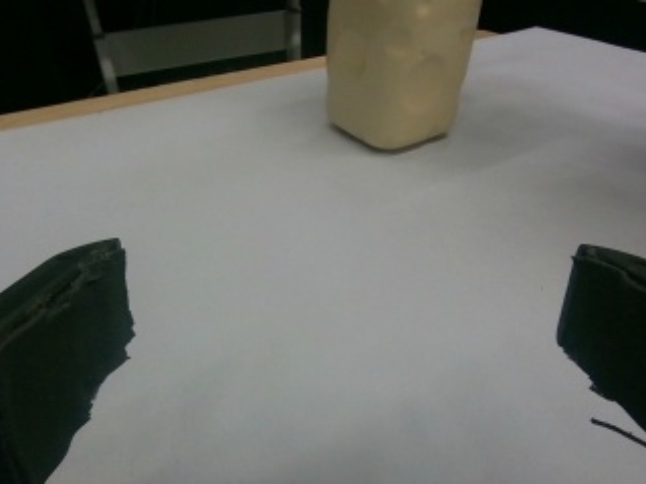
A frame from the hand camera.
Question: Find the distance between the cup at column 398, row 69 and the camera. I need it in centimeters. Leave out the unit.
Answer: 28.3

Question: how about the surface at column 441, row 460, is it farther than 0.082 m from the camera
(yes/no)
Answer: yes

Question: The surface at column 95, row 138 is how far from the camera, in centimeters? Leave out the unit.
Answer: 34.0

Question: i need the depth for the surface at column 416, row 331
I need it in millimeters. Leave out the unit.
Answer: 198

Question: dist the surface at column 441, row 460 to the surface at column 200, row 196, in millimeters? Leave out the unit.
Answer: 202

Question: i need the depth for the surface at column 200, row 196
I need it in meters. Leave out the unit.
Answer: 0.278

